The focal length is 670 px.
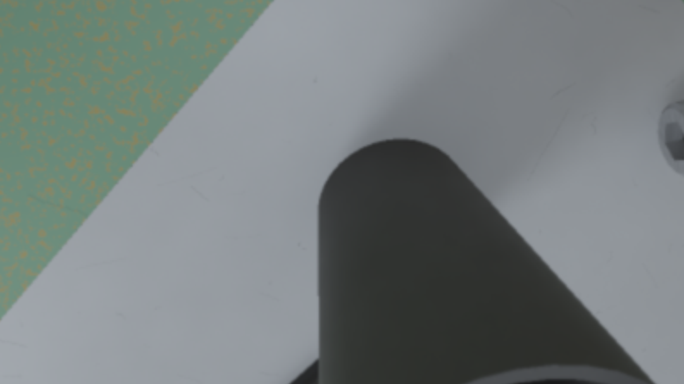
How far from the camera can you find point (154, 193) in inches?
8.40

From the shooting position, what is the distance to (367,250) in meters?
0.162

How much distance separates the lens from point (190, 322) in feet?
0.787

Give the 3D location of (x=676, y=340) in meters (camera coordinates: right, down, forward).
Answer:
(0.139, 0.061, 0.278)

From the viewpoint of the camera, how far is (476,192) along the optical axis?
187 mm

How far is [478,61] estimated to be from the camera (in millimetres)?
206

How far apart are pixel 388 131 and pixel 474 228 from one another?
64 mm

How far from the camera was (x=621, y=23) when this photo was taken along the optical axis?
206 mm

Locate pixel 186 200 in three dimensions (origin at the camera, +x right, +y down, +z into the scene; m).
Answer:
(-0.049, 0.003, 0.216)

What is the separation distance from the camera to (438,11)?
19.6cm

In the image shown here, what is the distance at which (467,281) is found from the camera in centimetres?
13.6
